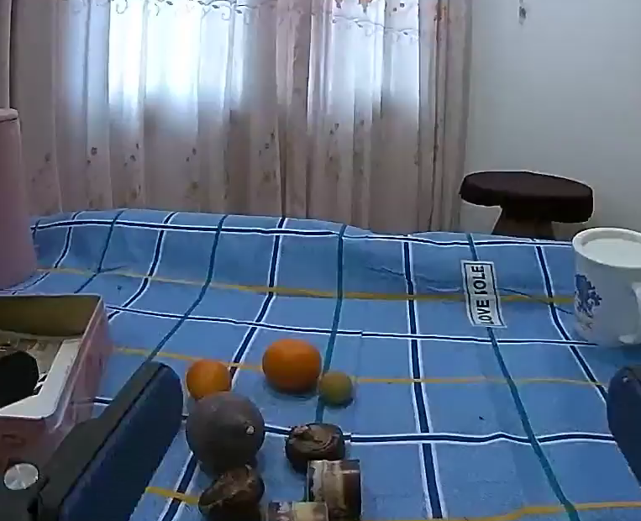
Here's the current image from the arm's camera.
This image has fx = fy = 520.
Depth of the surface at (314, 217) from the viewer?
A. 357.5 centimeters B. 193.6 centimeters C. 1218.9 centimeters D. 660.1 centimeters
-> B
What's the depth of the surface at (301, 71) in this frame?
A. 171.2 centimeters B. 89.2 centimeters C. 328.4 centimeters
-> A
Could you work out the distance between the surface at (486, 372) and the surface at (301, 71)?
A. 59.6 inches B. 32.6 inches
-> A
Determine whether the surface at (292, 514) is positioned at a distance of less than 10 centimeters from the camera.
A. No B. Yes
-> A
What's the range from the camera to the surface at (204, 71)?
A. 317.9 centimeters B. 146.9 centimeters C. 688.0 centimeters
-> B
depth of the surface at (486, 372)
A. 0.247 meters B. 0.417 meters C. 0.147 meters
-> B
